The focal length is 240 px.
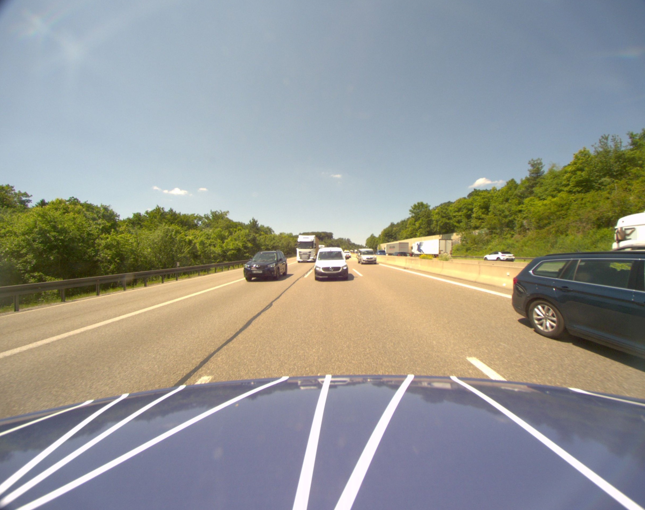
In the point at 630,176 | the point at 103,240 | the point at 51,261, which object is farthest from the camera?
the point at 630,176

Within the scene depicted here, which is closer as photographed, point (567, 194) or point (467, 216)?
point (567, 194)

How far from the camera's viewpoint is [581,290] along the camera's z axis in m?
3.79

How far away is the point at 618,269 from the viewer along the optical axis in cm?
328

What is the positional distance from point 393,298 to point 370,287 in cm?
270

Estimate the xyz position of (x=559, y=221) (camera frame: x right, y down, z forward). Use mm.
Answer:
(36779, -5218, 36737)

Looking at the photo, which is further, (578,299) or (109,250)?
(109,250)

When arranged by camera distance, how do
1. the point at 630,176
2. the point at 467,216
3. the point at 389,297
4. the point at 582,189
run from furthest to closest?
the point at 467,216 > the point at 582,189 > the point at 630,176 > the point at 389,297

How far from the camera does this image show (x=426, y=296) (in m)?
8.54

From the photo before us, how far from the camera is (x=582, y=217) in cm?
3005

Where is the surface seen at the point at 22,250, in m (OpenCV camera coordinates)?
(-15.75, -0.24, 13.21)

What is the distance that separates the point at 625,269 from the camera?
320 cm

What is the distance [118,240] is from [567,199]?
56.2m

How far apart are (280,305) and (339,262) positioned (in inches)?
264

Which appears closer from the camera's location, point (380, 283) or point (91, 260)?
point (380, 283)

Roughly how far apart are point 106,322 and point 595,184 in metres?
58.0

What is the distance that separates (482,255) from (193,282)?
5183 cm

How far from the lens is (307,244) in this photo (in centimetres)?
3701

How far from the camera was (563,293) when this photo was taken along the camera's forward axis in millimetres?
3690

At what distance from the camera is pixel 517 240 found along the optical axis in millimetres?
43966

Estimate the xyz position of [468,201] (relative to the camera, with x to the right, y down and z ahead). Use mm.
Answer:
(41971, -15360, 68593)

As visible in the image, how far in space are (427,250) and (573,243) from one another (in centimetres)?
2338

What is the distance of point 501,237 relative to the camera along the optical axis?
4774 centimetres
